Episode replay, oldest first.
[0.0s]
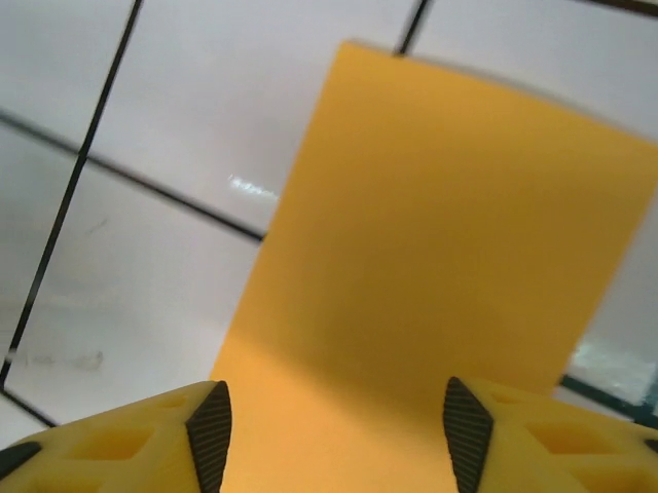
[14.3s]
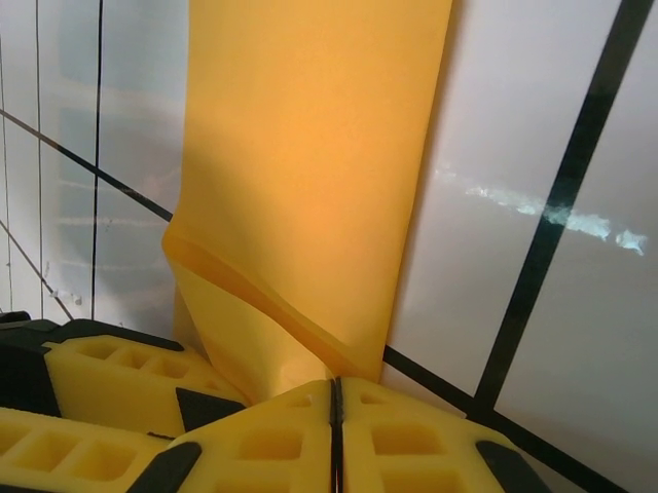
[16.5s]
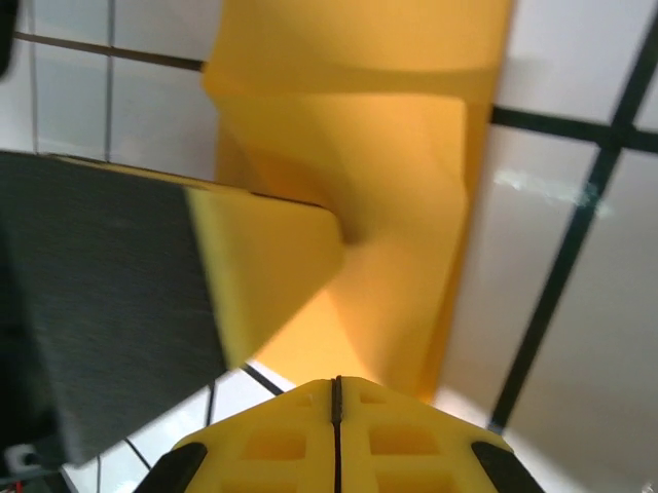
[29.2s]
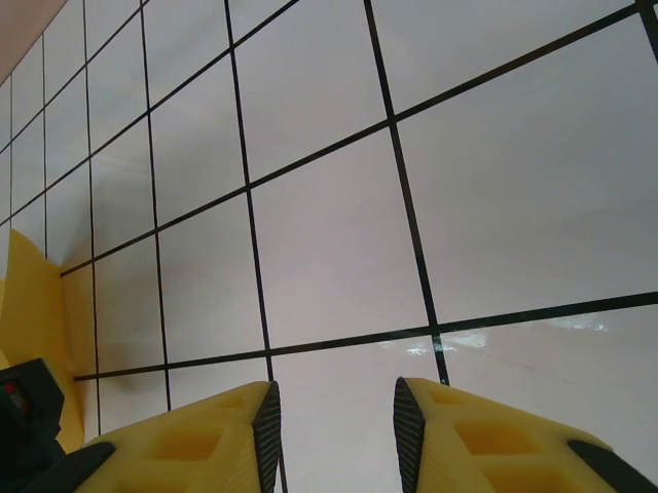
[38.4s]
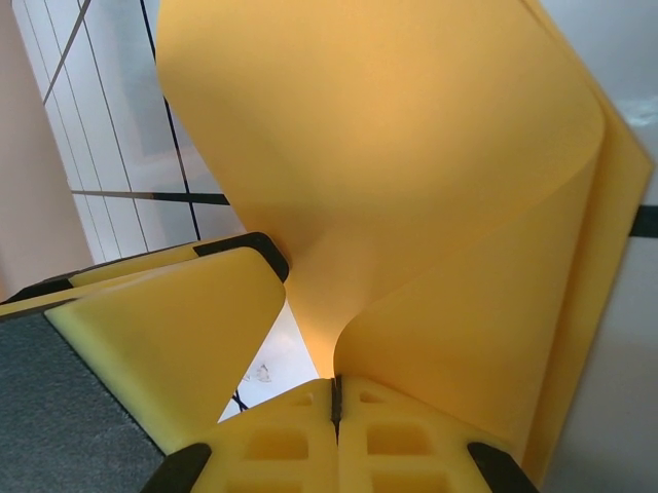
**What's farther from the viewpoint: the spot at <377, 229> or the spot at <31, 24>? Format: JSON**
{"answer": "spot at <31, 24>"}

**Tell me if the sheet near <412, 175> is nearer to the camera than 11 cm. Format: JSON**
{"answer": true}

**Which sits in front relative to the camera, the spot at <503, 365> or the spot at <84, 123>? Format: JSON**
{"answer": "spot at <503, 365>"}

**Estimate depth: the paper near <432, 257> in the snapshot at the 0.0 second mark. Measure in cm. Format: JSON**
{"answer_cm": 12.0}

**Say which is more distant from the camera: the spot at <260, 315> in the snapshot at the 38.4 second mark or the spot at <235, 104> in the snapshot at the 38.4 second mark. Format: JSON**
{"answer": "spot at <235, 104> in the snapshot at the 38.4 second mark"}

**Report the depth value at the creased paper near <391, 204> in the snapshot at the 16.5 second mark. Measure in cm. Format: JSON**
{"answer_cm": 10.3}

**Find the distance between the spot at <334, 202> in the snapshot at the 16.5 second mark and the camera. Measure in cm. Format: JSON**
{"answer_cm": 11.3}

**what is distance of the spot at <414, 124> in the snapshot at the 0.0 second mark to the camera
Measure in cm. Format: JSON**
{"answer_cm": 12.2}

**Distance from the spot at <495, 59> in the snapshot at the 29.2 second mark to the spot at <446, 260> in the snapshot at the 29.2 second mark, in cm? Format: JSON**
{"answer_cm": 8.7}

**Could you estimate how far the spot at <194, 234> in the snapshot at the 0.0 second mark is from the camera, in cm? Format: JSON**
{"answer_cm": 14.0}

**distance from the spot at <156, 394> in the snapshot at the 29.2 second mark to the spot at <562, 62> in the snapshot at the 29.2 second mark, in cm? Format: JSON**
{"answer_cm": 30.6}

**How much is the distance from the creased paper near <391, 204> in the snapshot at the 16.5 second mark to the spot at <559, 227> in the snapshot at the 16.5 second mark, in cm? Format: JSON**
{"answer_cm": 3.8}

